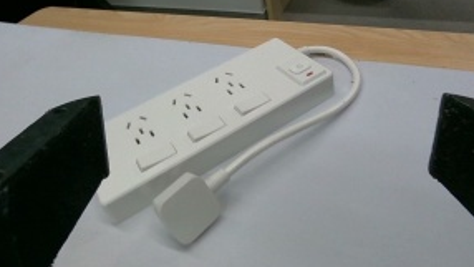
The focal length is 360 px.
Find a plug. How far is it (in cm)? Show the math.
Location: (186, 204)
Endpoints: (166, 226), (216, 182)
Apparent size = sqrt((216 - 166)**2 + (226 - 182)**2) = 67 px
Actual size ~ 4.2 cm
Depth = focal length * actual size / apparent size = 360 * 4.2 / 67 = 22.6 cm
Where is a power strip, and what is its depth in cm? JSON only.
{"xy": [201, 121], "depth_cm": 29.6}
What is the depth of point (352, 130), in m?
0.293
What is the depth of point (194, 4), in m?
1.724
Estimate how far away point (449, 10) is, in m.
1.522
